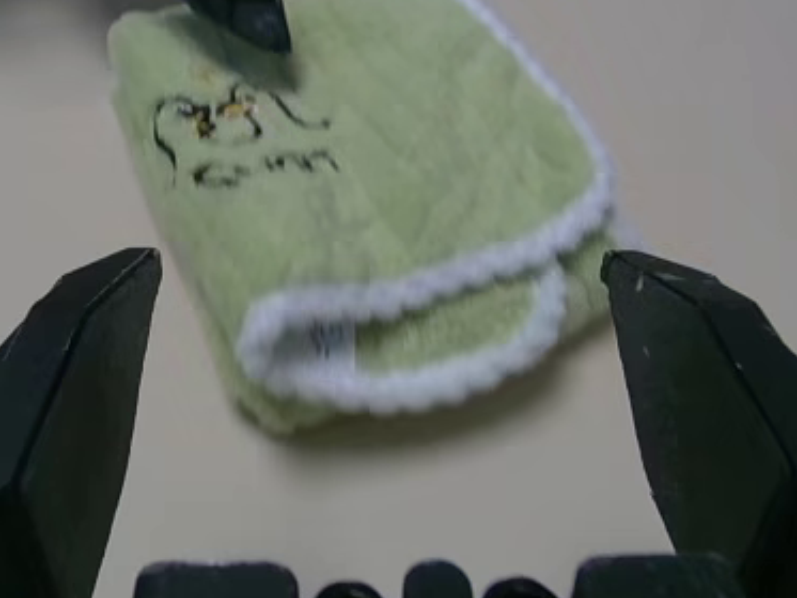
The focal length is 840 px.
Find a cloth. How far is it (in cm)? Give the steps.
Position in the image: (379, 201)
Edges: (167, 240), (590, 133)
Apparent span = √((590 - 167)² + (240 - 133)²) = 436 px
Physical span ≈ 14.3 cm
Depth = focal length × physical span / apparent span = 840 × 14.3 / 436 = 27.6 cm
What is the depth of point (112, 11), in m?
0.352
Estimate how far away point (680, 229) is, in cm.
28.9
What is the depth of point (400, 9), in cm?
32.4
